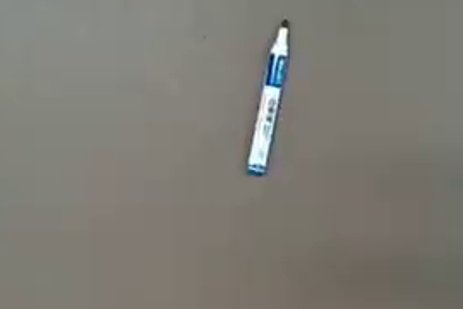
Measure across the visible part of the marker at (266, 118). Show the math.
Actual span: about 13.7 cm
Edges: (255, 175), (286, 22)
Apparent span = sqrt((286 - 255)^2 + (175 - 22)^2) = 156 px
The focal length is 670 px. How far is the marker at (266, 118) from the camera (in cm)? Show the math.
Distance from the camera = focal length * actual span / apparent span = 670 * 13.7 / 156 = 58.8 cm
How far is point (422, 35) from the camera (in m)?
0.579
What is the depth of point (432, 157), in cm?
59.9
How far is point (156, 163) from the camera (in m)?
0.613
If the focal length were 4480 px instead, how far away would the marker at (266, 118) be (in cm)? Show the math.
Distance from the camera = focal length * actual span / apparent span = 4480 * 13.7 / 156 = 393.4 cm
